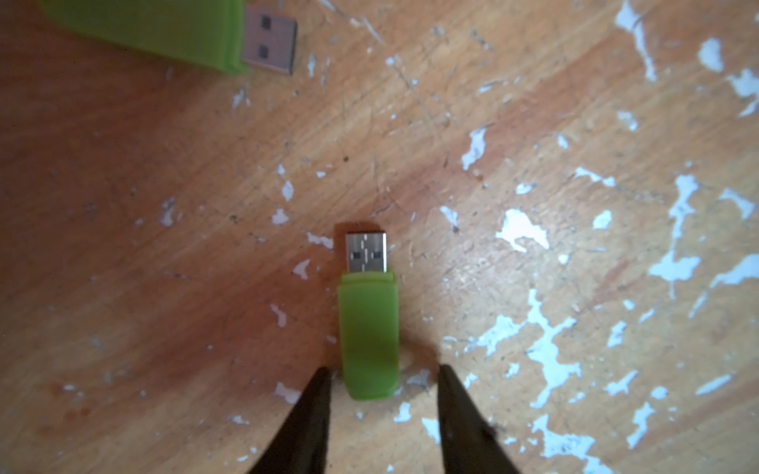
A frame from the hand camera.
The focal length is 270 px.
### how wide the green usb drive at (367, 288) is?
0.7 inches

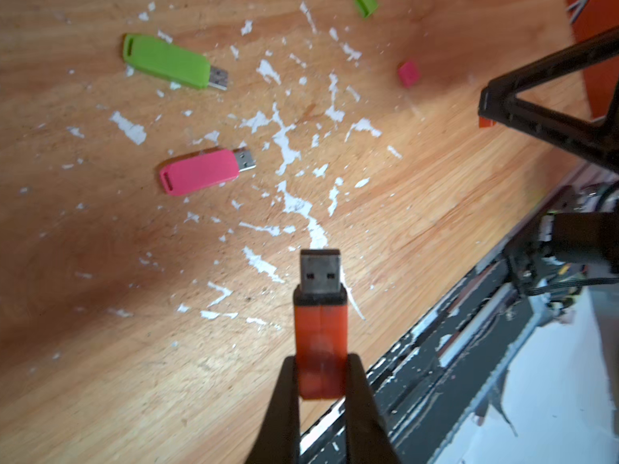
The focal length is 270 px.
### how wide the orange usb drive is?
0.6 inches

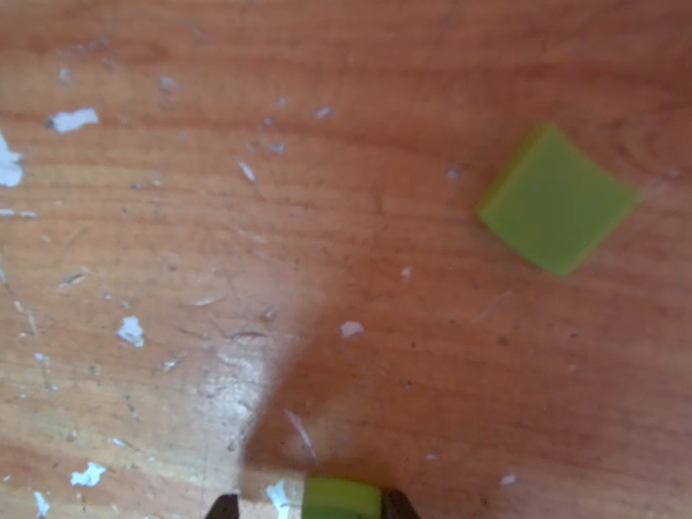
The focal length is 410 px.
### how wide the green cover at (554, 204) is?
0.8 inches

